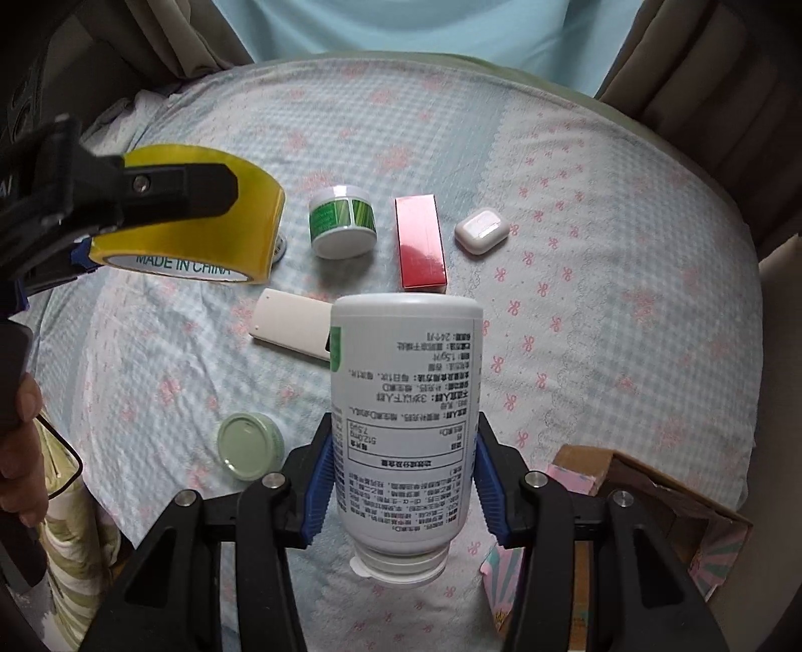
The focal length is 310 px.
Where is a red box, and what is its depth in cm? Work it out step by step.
Pixel: (416, 213)
Endpoints: (399, 245), (441, 242)
Span in pixels = sqrt((441 - 399)^2 + (245 - 242)^2) = 42 px
Physical span ≈ 4.1 cm
Depth = focal length * physical span / span in pixels = 310 * 4.1 / 42 = 30.3 cm
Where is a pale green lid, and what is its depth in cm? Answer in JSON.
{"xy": [249, 438], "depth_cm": 26.5}
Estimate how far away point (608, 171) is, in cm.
32.4
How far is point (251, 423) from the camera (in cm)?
26.8
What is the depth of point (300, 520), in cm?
6.5
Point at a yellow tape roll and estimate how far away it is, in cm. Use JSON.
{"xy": [232, 245], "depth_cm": 9.7}
